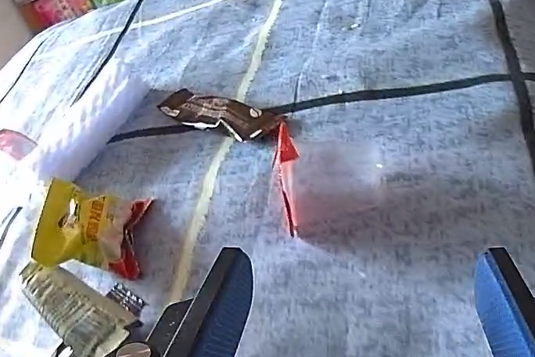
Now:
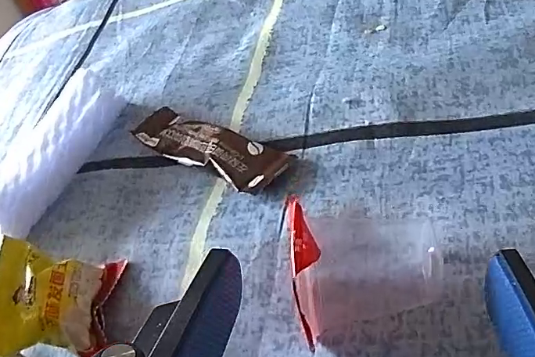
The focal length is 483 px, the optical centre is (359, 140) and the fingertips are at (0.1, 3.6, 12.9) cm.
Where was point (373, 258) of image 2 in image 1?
[340, 179]
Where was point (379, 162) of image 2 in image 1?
[348, 117]
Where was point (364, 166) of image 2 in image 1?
[336, 120]
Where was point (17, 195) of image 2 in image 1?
[58, 156]
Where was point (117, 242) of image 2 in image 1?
[144, 187]
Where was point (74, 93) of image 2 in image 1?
[108, 77]
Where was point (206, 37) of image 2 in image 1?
[216, 37]
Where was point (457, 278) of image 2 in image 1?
[401, 190]
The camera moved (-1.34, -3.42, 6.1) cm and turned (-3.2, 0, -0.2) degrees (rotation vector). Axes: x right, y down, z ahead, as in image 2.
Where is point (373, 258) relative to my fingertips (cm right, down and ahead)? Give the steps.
Same point in image 1: (340, 179)
Lens distortion: small
Without the rotation = (340, 179) rotated by (3.2, 0, 0.2) degrees = (340, 152)
Disparity in y = 152 - 258 = -106 px
Pixels from centre = 152 - 140 = 12 px
Depth = (focal length · move down - pixels from centre · move ahead) / disparity = (483 · (-3.42) - 12 · 6.1) / (-106) = (-1651.86 - 73.2) / (-106) = -1725.06 / (-106) = 16.3 cm
Right of the camera = (x - centre x) · depth / focal length = (373 - 359) · 16.3 / 483 = 0.5 cm
Down from the camera = (y - centre y) · depth / focal length = (258 - 140) · 16.3 / 483 = 4.0 cm
From the fingertips = (right, down, depth) - fingertips = (0.5, 4.0, 16.3) - (0.1, 3.6, 12.9) = (0.4, 0.4, 3.4) cm
Between the fingers? no
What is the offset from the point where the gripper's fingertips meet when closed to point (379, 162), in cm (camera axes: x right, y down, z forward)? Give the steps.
Same point in image 1: (348, 117)
Lens distortion: small
Without the rotation = (348, 117) rotated by (3.2, 0, 0.2) degrees = (348, 90)
Disparity in y = 90 - 162 = -72 px
Pixels from centre = 90 - 140 = -50 px
Depth = (focal length · move down - pixels from centre · move ahead) / disparity = (483 · (-3.42) - (-50) · 6.1) / (-72) = (-1651.86 - (-305)) / (-72) = -1346.86 / (-72) = 18.7 cm
Right of the camera = (x - centre x) · depth / focal length = (379 - 359) · 18.7 / 483 = 0.8 cm
Down from the camera = (y - centre y) · depth / focal length = (162 - 140) · 18.7 / 483 = 0.9 cm
From the fingertips = (right, down, depth) - fingertips = (0.8, 0.9, 18.7) - (0.1, 3.6, 12.9) = (0.7, -2.7, 5.8) cm
Between the fingers? no
